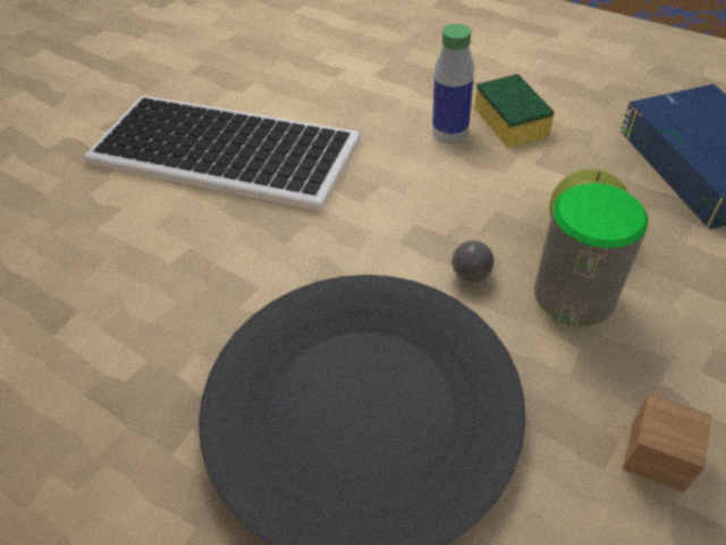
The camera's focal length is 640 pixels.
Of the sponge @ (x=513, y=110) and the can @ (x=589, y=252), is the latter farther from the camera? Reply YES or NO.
NO.
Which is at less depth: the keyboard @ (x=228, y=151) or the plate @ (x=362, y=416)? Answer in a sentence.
The plate is nearer.
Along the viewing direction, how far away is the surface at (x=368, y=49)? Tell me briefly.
89.9 cm, roughly.
